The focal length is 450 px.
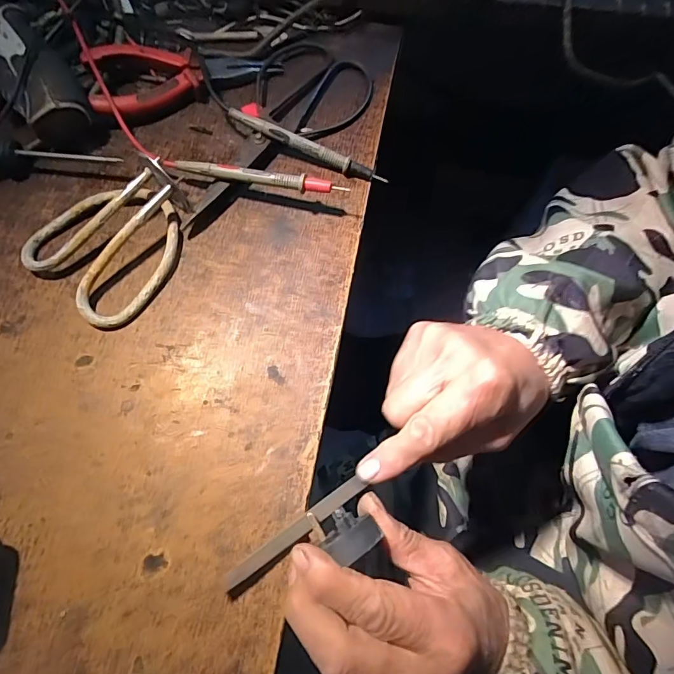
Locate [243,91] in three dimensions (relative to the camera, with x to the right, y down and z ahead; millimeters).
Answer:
(-77, -202, 369)

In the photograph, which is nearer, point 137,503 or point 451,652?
point 451,652

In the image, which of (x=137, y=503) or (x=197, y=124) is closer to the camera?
(x=137, y=503)

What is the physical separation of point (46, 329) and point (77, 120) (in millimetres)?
153

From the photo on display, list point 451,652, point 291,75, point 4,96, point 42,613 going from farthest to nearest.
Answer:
point 291,75
point 4,96
point 42,613
point 451,652

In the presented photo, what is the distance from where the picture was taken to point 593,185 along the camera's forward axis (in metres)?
0.393

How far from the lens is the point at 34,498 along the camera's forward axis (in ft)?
0.817

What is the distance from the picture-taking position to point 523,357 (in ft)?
0.873

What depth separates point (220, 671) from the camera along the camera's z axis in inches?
8.81

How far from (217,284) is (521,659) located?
285 millimetres

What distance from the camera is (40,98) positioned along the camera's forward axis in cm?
30.1

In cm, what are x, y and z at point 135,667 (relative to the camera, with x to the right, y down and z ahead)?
(-10.0, 16.4, 22.3)

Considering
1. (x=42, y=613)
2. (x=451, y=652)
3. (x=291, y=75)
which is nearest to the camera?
(x=451, y=652)

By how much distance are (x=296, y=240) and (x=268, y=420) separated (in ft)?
0.420

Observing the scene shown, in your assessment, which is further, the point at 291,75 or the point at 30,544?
the point at 291,75

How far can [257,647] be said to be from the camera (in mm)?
228

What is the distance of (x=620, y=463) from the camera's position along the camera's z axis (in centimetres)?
20.3

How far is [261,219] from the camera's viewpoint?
0.322 m

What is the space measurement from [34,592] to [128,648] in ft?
0.189

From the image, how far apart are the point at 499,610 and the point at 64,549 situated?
0.783 feet

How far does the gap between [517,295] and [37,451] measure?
30.9cm

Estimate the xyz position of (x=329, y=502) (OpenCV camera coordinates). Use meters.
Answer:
(-0.004, 0.093, 0.253)

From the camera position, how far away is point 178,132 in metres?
0.351
